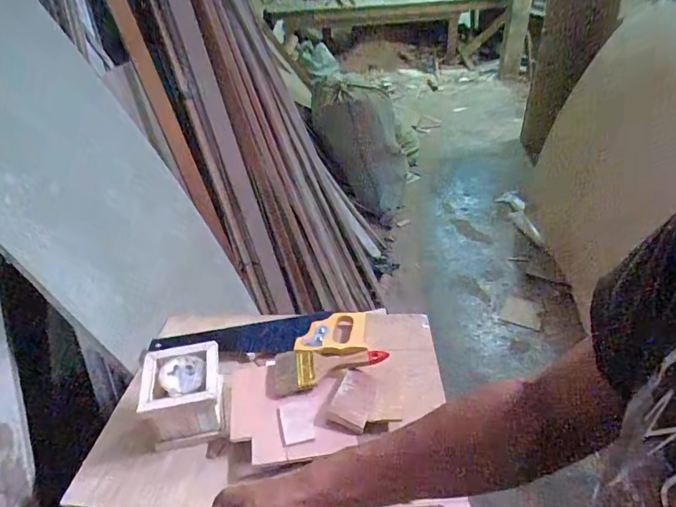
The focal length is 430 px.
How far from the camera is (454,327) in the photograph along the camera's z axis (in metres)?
2.062

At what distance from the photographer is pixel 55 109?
0.913 meters

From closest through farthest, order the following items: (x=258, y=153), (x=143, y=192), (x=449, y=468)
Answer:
(x=449, y=468) < (x=143, y=192) < (x=258, y=153)

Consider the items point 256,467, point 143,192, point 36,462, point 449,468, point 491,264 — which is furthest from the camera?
point 491,264

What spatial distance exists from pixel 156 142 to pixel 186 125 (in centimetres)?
16.3

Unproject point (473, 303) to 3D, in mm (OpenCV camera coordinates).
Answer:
(698, 260, 2230)

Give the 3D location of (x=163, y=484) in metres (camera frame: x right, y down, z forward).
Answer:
(-0.262, 0.346, 0.651)

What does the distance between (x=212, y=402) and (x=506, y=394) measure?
430 mm

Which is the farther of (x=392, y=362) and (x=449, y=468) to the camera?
(x=392, y=362)

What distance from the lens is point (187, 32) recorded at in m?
1.340

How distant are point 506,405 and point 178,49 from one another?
1.384m

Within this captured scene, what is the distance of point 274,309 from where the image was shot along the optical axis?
164.7 cm

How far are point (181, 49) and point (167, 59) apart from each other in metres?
0.054

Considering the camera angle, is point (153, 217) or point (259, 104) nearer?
point (153, 217)

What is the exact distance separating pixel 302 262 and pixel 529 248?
1.510m

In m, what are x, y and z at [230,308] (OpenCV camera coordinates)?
(-0.340, 0.175, 1.370)

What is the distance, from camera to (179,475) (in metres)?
0.662

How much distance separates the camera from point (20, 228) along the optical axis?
2.169 ft

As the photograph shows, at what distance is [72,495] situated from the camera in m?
0.618

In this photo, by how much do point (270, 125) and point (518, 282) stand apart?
62.17 inches

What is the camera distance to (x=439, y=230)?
2.881 m

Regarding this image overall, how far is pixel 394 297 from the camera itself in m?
2.121
